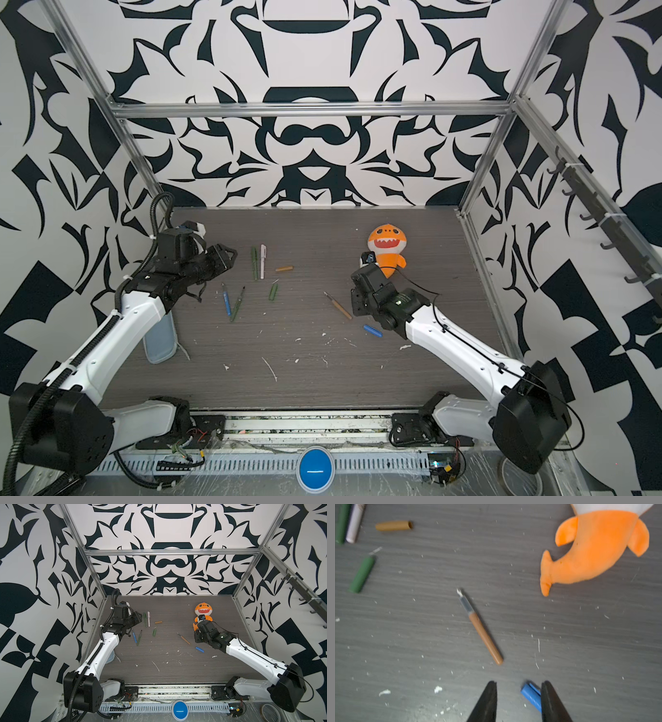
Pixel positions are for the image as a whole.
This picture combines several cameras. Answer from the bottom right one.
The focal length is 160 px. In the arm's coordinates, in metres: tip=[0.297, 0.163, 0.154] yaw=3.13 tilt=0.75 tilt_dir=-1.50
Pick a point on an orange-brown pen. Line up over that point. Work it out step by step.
Orange-brown pen: pixel (481, 629)
Spot straight below the gripper: (525, 663)
Error right in the image ≈ -0.063 m
Error up in the image ≈ 0.044 m
Image right, in the arm's axes = (cos(yaw), sin(yaw)) = (cos(3.13), sin(3.13)) = (-1.000, 0.012)
Image up, in the arm's axes = (-sin(yaw), cos(yaw)) = (-0.012, -1.000)
Move = error right × image right + error up × image up = -0.063 × (-1.000, 0.012) + 0.044 × (-0.012, -1.000) = (0.062, -0.045) m
Goal = tip + move = (0.297, 0.163) + (0.062, -0.045) = (0.359, 0.118) m
Length of the move = √(0.062² + (-0.045)²) = 0.077 m
Lined up to begin with (within 0.02 m)? 0.077 ≥ 0.02, so no
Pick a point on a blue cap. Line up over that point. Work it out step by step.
Blue cap: pixel (530, 694)
Spot straight below the gripper: (525, 663)
Error right in the image ≈ 0.006 m
Error up in the image ≈ -0.035 m
Image right, in the arm's axes = (cos(yaw), sin(yaw)) = (cos(3.13), sin(3.13)) = (-1.000, 0.012)
Image up, in the arm's axes = (-sin(yaw), cos(yaw)) = (-0.012, -1.000)
Move = error right × image right + error up × image up = 0.006 × (-1.000, 0.012) + (-0.035) × (-0.012, -1.000) = (-0.006, 0.035) m
Goal = tip + move = (0.297, 0.163) + (-0.006, 0.035) = (0.291, 0.198) m
Length of the move = √((-0.006)² + 0.035²) = 0.036 m
Lined up to begin with (within 0.02 m)? 0.036 ≥ 0.02, so no
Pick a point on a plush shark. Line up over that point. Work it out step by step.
Plush shark: pixel (606, 525)
Spot straight below the gripper: (525, 663)
Error right in the image ≈ 0.107 m
Error up in the image ≈ 0.159 m
Image right, in the arm's axes = (cos(yaw), sin(yaw)) = (cos(3.13), sin(3.13)) = (-1.000, 0.012)
Image up, in the arm's axes = (-sin(yaw), cos(yaw)) = (-0.012, -1.000)
Move = error right × image right + error up × image up = 0.107 × (-1.000, 0.012) + 0.159 × (-0.012, -1.000) = (-0.109, -0.158) m
Goal = tip + move = (0.297, 0.163) + (-0.109, -0.158) = (0.188, 0.005) m
Length of the move = √((-0.109)² + (-0.158)²) = 0.192 m
Lined up to begin with (within 0.02 m)? 0.192 ≥ 0.02, so no
